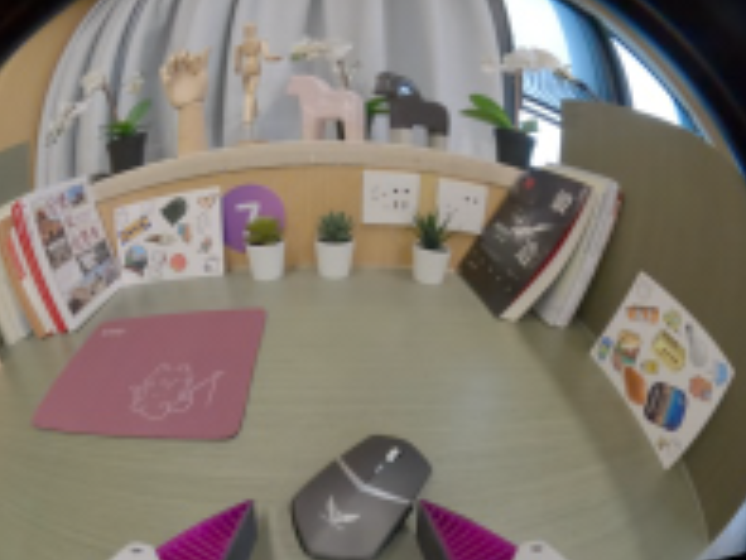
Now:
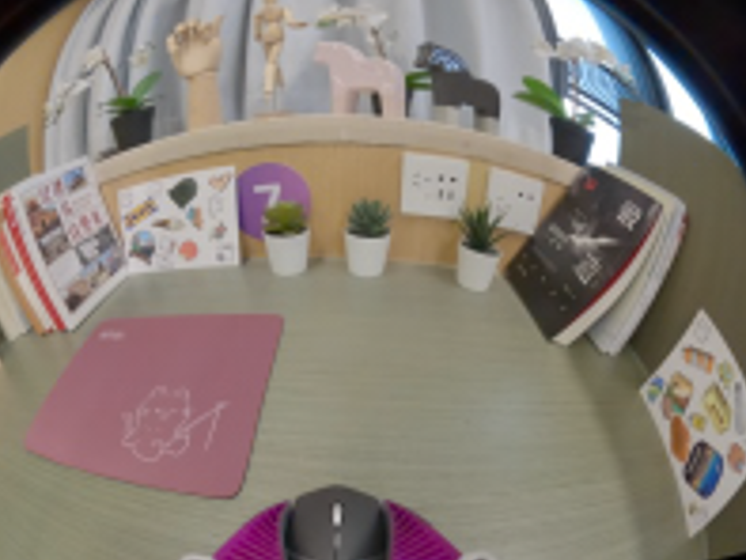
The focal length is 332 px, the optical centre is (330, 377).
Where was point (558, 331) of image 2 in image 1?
[504, 308]
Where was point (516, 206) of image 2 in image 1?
[463, 209]
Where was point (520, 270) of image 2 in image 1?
[471, 265]
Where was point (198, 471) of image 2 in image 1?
[202, 421]
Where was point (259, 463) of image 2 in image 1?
[253, 412]
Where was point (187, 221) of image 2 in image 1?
[177, 236]
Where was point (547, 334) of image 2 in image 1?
[495, 313]
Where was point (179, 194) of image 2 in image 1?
[171, 212]
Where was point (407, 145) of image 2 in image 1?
[366, 164]
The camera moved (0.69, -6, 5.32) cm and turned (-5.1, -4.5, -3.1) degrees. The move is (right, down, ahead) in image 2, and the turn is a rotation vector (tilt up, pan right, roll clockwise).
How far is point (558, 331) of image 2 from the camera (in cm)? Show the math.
Match in image 1: (504, 308)
Lens distortion: too large to triangulate
Depth by eye ≈ 31.6 cm
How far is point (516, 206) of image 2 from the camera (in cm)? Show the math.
Match in image 1: (463, 209)
Lens distortion: too large to triangulate
Depth by eye ≈ 36.5 cm
